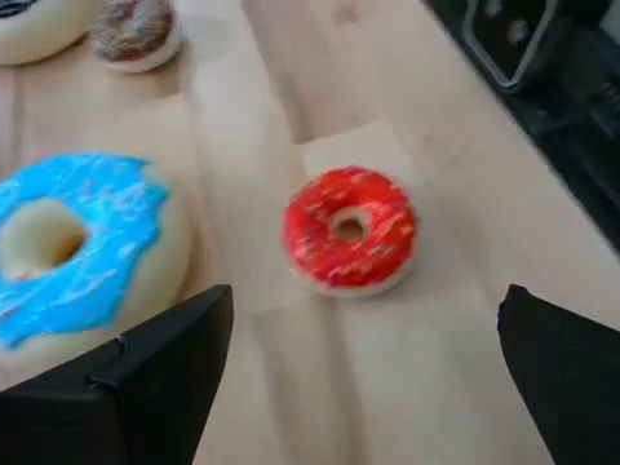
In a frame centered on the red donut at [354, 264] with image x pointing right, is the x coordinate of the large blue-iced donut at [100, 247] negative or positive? negative
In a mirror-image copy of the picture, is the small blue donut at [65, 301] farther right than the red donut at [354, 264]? yes
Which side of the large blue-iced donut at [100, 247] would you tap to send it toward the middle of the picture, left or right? left
